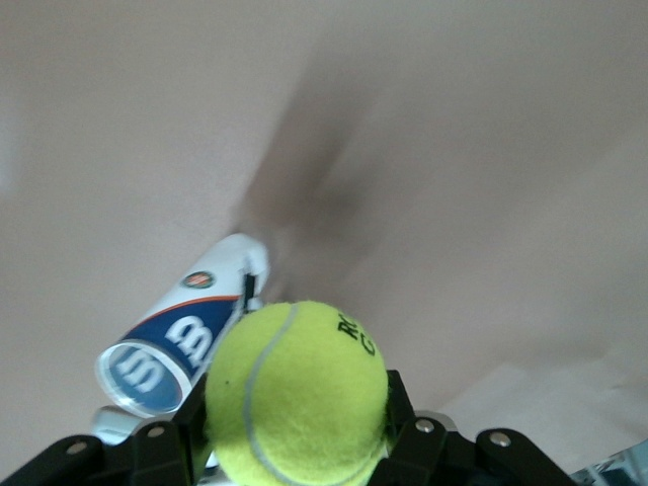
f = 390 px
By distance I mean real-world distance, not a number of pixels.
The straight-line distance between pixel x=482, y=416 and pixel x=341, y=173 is 54.7 cm.
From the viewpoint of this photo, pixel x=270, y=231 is 52.6 cm away.
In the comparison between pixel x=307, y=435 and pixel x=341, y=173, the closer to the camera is pixel x=307, y=435.
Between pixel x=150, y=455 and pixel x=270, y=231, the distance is 43.2 cm.
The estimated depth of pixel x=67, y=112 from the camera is 45.5 cm.
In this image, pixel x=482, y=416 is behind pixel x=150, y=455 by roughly 62.1 cm.
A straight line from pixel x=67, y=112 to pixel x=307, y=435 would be 50.1 cm long.
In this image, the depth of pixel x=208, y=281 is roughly 33.5 cm.
